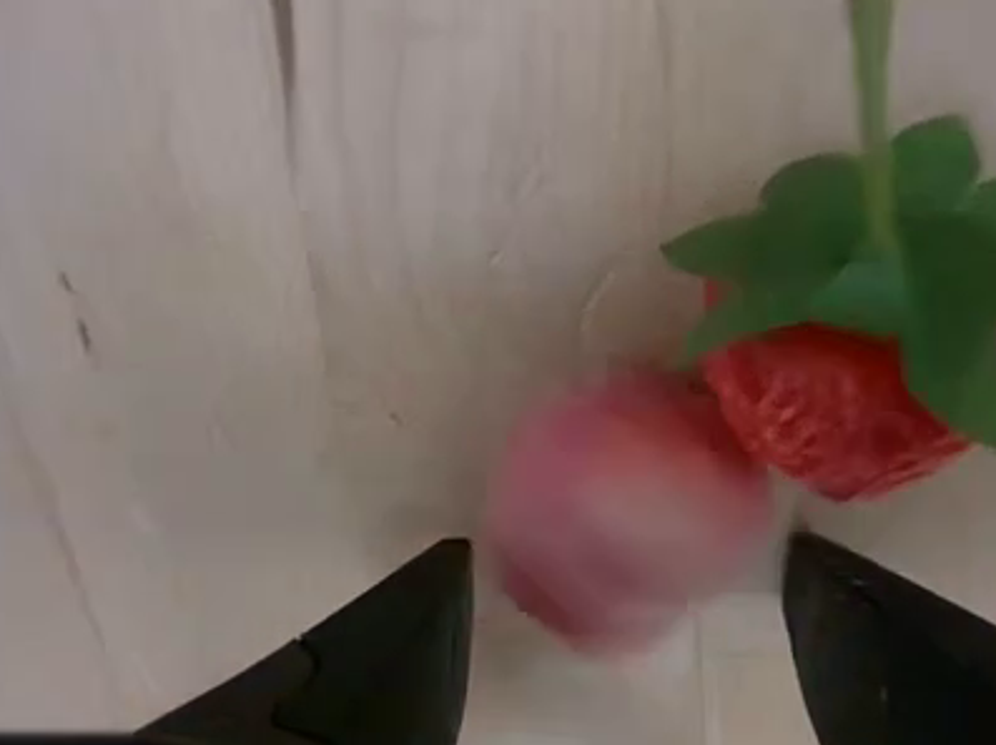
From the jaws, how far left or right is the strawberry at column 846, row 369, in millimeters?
19 mm to the right
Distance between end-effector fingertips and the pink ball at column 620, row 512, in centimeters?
2.1 cm
